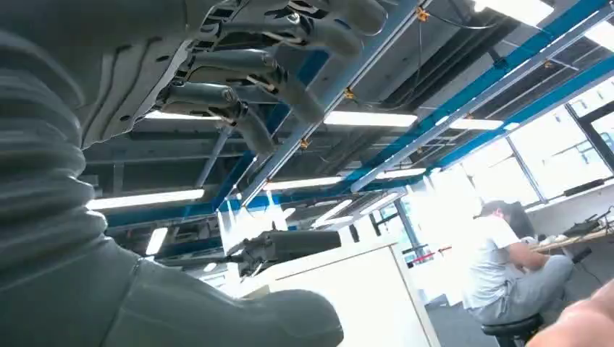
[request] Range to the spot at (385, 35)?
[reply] roughly 7.1 ft
